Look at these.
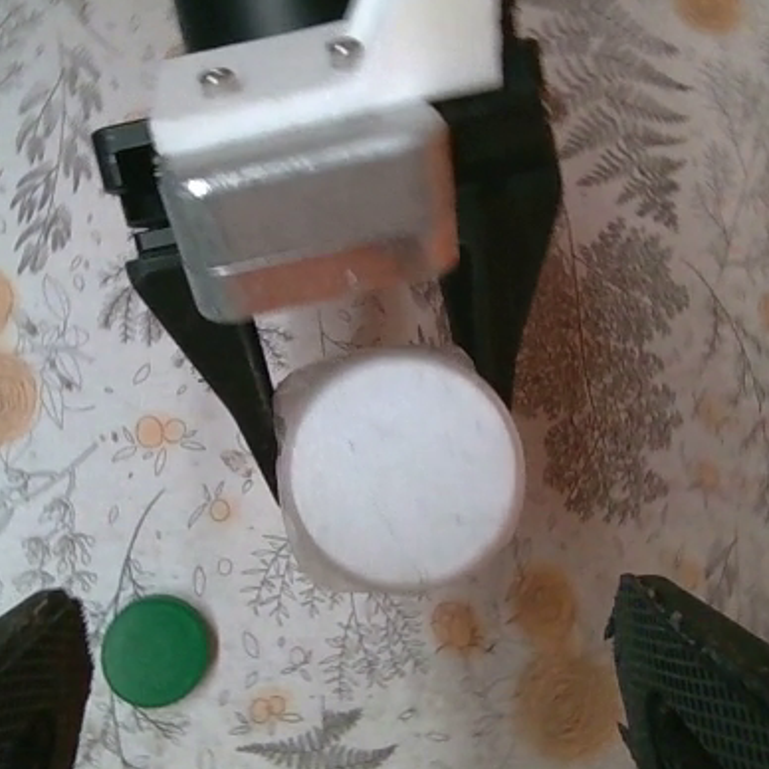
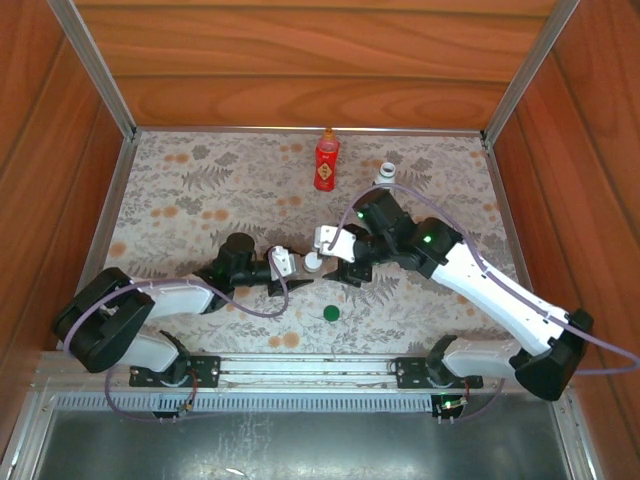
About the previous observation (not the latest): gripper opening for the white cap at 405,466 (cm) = 4
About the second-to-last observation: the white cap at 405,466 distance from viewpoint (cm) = 12
